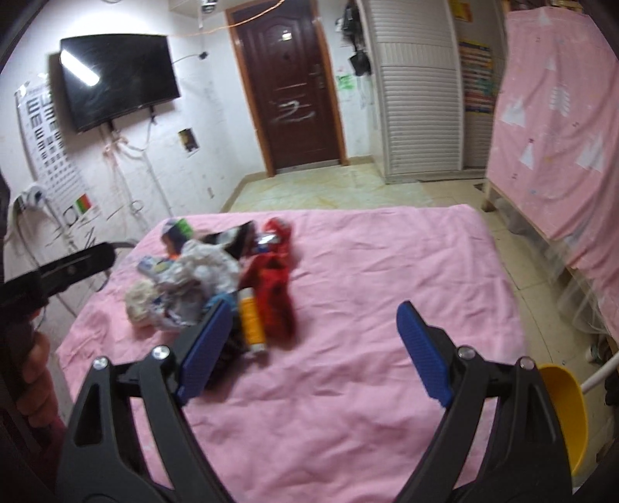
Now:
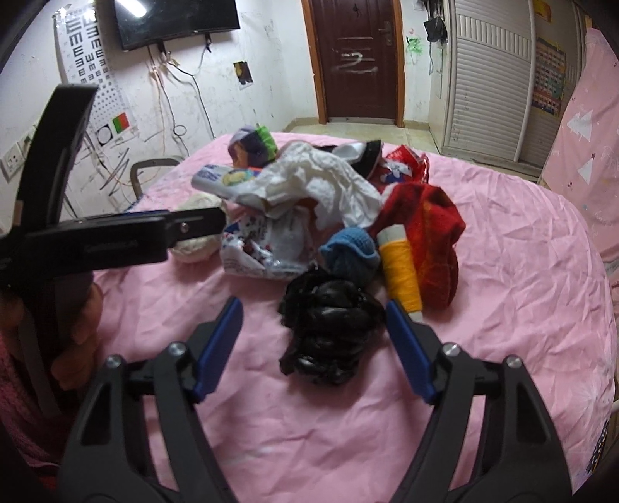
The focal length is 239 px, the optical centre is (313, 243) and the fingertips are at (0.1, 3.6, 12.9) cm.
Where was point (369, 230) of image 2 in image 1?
[234, 293]
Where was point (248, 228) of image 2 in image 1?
[167, 300]
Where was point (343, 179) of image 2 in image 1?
[216, 262]
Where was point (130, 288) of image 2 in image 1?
[107, 345]
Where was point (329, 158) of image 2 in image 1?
[206, 249]
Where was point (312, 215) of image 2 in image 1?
[201, 290]
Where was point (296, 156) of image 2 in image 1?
[186, 252]
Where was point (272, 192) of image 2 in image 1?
[178, 278]
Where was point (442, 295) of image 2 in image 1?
[279, 330]
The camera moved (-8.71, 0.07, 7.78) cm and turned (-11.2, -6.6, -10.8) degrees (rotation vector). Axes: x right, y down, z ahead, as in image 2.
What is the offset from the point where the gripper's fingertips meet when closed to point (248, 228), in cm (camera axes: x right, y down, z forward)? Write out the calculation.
In image 1: (167, 300)
Lens distortion: too large to triangulate
Estimated depth ≈ 15.2 cm
Right of the camera = (x − centre x) × depth / focal length = (248 − 313) × 15.2 / 239 = -4.1 cm
Down from the camera = (y − centre y) × depth / focal length = (228 − 243) × 15.2 / 239 = -1.0 cm
From the fingertips = (right, down, depth) − fingertips = (-4.1, -1.0, 15.2) − (0.1, 3.6, 12.9) = (-4.2, -4.6, 2.3) cm
Between the fingers? no
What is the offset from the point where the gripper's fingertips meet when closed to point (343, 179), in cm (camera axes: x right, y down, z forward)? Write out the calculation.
In image 1: (216, 262)
Lens distortion: too large to triangulate
Estimated depth ≈ 15.1 cm
Right of the camera ≈ 2.0 cm
Down from the camera ≈ -4.2 cm
From the fingertips = (right, down, depth) − fingertips = (2.0, -4.2, 15.1) − (0.1, 3.6, 12.9) = (1.9, -7.8, 2.2) cm
Between the fingers? no
